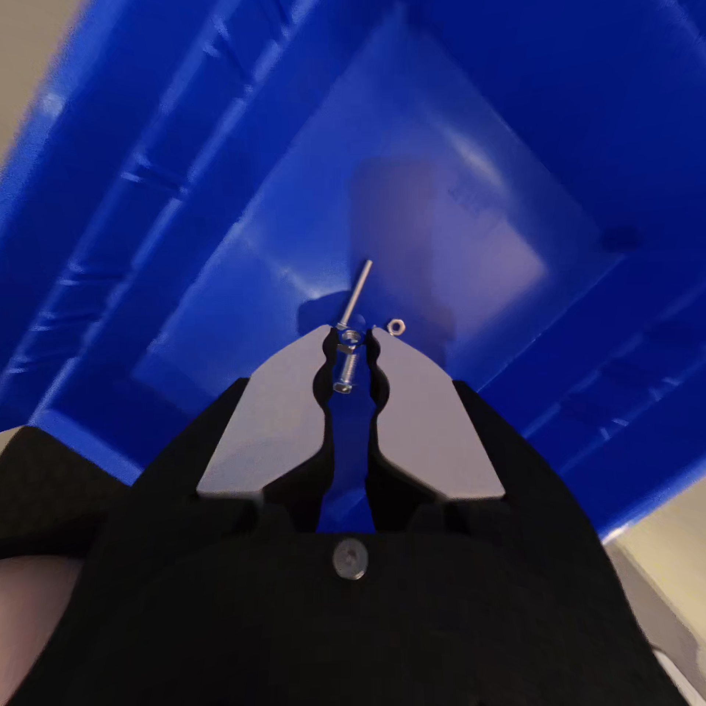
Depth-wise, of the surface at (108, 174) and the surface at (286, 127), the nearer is the surface at (108, 174).
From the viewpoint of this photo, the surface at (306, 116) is 15.4 centimeters away.
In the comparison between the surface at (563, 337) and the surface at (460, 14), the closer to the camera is the surface at (460, 14).
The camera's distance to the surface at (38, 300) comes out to 10.7 centimeters.
